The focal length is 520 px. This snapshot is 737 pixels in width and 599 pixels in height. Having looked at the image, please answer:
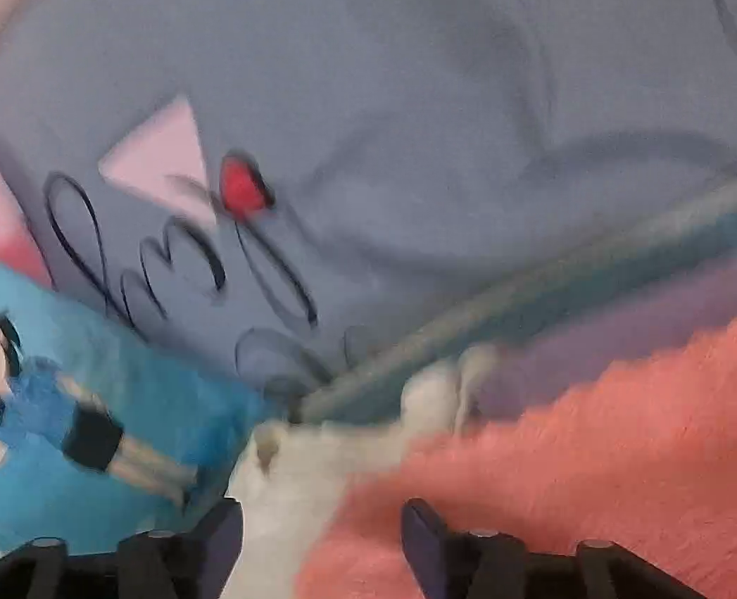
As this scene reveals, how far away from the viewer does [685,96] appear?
0.295 m

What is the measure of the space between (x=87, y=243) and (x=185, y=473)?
22.3 centimetres

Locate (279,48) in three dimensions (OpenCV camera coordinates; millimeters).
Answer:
(-57, -178, 336)

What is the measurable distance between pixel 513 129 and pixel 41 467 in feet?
1.343

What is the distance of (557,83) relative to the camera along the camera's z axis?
31.2cm

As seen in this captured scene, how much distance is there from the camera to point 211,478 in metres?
0.363

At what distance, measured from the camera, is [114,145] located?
38.4 cm

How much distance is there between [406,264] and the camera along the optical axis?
14.54 inches

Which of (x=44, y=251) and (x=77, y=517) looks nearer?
(x=77, y=517)

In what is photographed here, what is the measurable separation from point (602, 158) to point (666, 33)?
0.109m

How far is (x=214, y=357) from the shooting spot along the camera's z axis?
1.409 ft

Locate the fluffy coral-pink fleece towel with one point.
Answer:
[638, 461]

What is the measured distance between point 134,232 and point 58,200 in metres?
0.091

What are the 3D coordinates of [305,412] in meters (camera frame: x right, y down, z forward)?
(-0.050, 0.090, 0.417)

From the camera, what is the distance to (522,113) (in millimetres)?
323

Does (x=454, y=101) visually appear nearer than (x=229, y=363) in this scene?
Yes

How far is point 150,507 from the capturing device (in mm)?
340
